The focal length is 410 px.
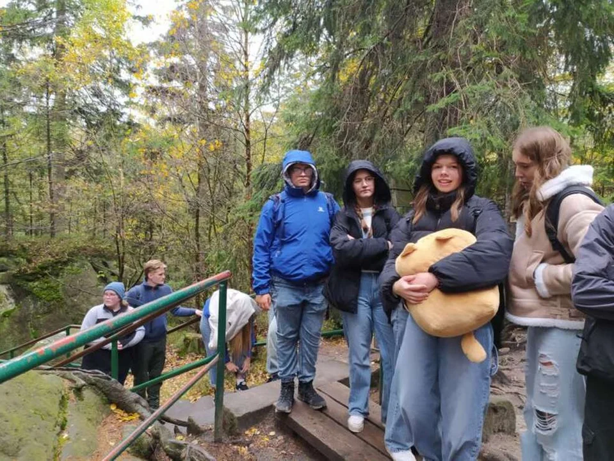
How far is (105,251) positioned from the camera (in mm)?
13883

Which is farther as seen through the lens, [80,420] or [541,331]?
[80,420]

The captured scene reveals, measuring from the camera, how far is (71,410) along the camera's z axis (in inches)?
108

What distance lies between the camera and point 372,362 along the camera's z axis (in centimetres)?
427

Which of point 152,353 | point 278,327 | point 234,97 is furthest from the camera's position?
point 234,97

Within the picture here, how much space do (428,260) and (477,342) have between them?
1.38 feet

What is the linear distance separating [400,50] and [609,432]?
464 cm

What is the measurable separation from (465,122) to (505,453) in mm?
2861

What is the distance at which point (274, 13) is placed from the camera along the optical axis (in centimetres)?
556

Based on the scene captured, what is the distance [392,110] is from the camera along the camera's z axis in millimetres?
5305

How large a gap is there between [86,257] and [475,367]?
556 inches

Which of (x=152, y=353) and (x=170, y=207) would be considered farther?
(x=170, y=207)

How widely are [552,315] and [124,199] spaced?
11659 millimetres

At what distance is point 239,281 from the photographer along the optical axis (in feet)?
28.0

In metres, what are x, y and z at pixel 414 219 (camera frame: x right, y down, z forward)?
(0.60, -0.06, 2.27)

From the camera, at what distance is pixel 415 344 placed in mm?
2043

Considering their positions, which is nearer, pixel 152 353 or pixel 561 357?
pixel 561 357

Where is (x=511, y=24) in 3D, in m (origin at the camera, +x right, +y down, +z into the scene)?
(1.92, -1.94, 3.84)

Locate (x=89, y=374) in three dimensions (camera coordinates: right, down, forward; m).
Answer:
(-1.72, 1.14, 3.25)

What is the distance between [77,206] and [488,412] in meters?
13.4

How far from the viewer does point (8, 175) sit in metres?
13.2

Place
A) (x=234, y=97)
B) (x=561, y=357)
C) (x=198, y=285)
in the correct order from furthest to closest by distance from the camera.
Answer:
(x=234, y=97), (x=198, y=285), (x=561, y=357)

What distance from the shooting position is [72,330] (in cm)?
815
